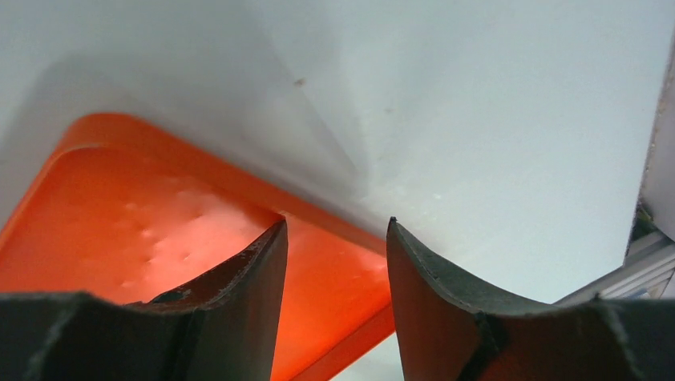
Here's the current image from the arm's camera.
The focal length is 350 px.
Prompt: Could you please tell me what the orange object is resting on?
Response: The orange object is resting on a pale, smooth surface.

Prompt: Is the point at (x=426, y=142) nearer to the camera than the point at (x=560, y=267), or the other way round?
Response: The point at (x=426, y=142)

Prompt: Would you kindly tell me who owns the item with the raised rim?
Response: I'm afraid I can't tell who owns it from this photo.

Prompt: Which of the point at (x=167, y=159) and the point at (x=469, y=102) is at the greater distance from the camera?
Response: The point at (x=469, y=102)

Prompt: What is the depth value of the orange lid at pixel (x=158, y=230)?
Response: Approx. 0.131 meters

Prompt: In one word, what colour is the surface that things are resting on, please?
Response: White

